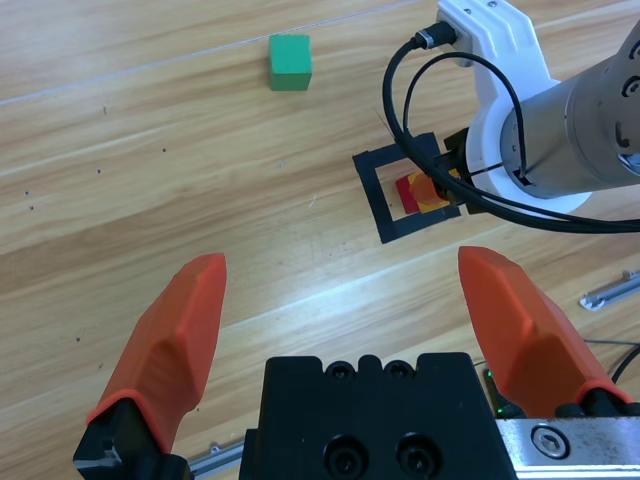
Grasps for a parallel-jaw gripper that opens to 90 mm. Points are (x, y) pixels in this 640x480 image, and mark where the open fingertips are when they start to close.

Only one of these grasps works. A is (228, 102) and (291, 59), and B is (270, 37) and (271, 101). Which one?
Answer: B

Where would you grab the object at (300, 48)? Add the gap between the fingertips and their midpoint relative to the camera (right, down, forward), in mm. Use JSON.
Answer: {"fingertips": [[259, 68], [316, 69]], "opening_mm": 61, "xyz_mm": [-33, -186, 418]}

